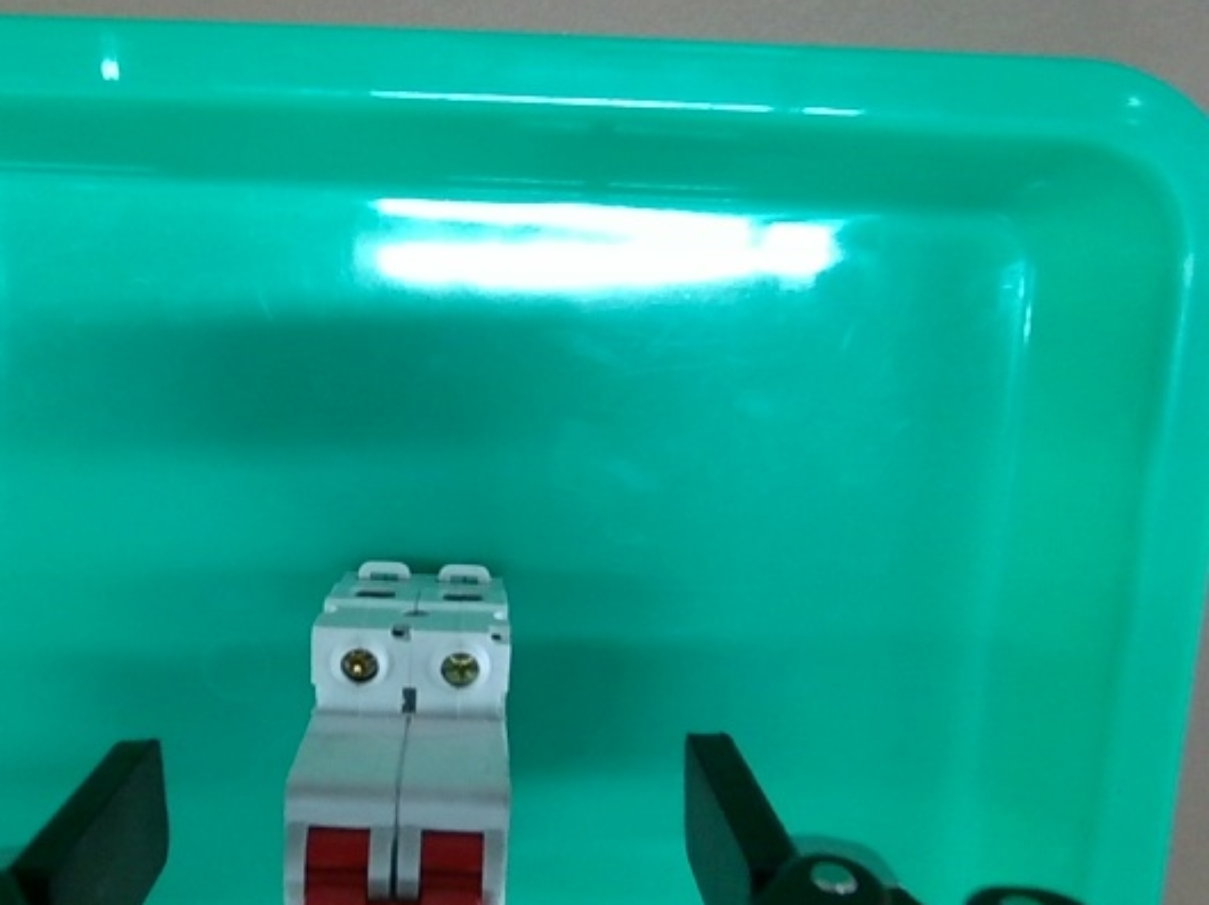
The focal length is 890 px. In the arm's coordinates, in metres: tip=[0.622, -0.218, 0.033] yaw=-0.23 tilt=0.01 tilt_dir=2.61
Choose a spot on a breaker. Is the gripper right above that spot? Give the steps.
Breaker: at (407, 771)
Where the gripper would land: (424, 752)
Error right in the picture ≈ -0.001 m
Error up in the picture ≈ 0.006 m (as if seen from straight overhead; perspective puts the point's pixel below the landing spot)
Picture right, in the arm's axes = (cos(yaw), sin(yaw)) = (cos(-0.23), sin(-0.23)) = (0.974, -0.228)
Picture up, in the arm's axes = (-sin(yaw), cos(yaw)) = (0.228, 0.974)
Move = error right × picture right + error up × picture up = -0.001 × (0.974, -0.228) + 0.006 × (0.228, 0.974) = (0.000, 0.006) m
New position = tip + move = (0.622, -0.218) + (0.000, 0.006) = (0.622, -0.212) m
Distance to move = √(0.000² + 0.006²) = 0.006 m
Lined up (within 0.02 m)? 0.006 < 0.02, so yes
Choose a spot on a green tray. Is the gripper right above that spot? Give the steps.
Green tray: at (1027, 565)
Where the gripper would land: (424, 752)
Error right in the picture ≈ 0.131 m
Error up in the picture ≈ 0.024 m
Picture right, in the arm's axes = (cos(yaw), sin(yaw)) = (cos(-0.23), sin(-0.23)) = (0.974, -0.228)
Picture up, in the arm's axes = (-sin(yaw), cos(yaw)) = (0.228, 0.974)
Move = error right × picture right + error up × picture up = 0.131 × (0.974, -0.228) + 0.024 × (0.228, 0.974) = (0.133, -0.006) m
New position = tip + move = (0.622, -0.218) + (0.133, -0.006) = (0.755, -0.224) m
Distance to move = √(0.133² + (-0.006)²) = 0.133 m
Lined up (within 0.02 m)? 0.133 ≥ 0.02, so no
